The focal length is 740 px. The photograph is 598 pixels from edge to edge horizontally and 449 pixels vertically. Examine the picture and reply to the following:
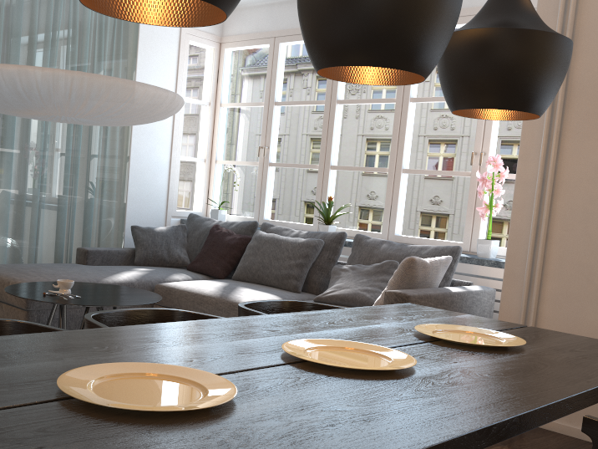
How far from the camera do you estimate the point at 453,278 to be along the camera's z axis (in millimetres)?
5022

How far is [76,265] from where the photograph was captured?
5.50 metres

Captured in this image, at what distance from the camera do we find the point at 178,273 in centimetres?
561

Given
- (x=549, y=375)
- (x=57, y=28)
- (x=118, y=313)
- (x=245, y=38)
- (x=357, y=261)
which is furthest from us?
(x=245, y=38)

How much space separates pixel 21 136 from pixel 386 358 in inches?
173

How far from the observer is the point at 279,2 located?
6566 mm

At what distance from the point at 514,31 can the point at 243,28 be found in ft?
16.1

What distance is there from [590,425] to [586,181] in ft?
8.09

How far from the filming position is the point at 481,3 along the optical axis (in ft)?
17.5

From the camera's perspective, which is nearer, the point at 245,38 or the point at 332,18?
the point at 332,18

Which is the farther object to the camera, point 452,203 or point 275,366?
point 452,203

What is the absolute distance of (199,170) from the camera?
144 ft

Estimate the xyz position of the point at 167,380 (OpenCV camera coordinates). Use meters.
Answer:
(-0.28, 0.33, 1.54)

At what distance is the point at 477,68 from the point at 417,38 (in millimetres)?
588

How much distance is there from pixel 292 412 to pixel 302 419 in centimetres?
4

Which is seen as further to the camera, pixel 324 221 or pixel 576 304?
pixel 324 221

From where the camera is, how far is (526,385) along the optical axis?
1850 millimetres

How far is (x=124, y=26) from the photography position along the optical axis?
6.19m

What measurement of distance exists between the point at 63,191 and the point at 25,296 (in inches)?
92.6

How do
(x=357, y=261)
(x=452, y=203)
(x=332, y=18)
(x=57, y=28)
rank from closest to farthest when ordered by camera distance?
(x=332, y=18) → (x=357, y=261) → (x=57, y=28) → (x=452, y=203)

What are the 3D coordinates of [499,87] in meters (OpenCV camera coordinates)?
(0.60, -0.41, 2.28)

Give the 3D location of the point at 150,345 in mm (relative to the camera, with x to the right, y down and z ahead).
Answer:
(-382, 312, 1869)

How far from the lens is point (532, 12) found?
2.36 m
